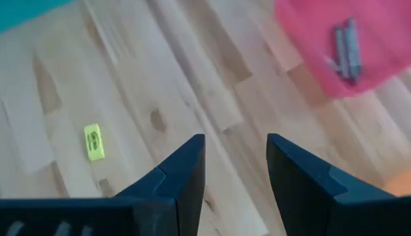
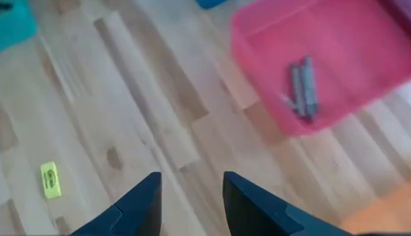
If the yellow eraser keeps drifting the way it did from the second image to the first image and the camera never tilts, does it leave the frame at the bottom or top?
top
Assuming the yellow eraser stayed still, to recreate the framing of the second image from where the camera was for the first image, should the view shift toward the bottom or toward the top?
toward the top
